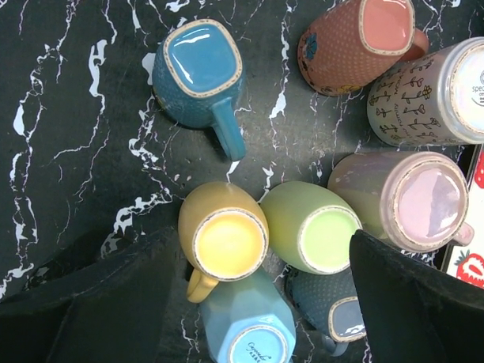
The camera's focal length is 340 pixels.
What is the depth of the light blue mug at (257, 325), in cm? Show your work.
Physical size ~ 7.1 cm
Edge pixels: (206, 337), (293, 317)
Apparent size = sqrt((293 - 206)**2 + (337 - 317)**2) = 89 px
Depth = focal length * physical size / apparent size = 340 * 7.1 / 89 = 27.1 cm
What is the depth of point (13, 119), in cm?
30.2
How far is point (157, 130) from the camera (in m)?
0.331
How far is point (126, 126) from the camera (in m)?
0.325
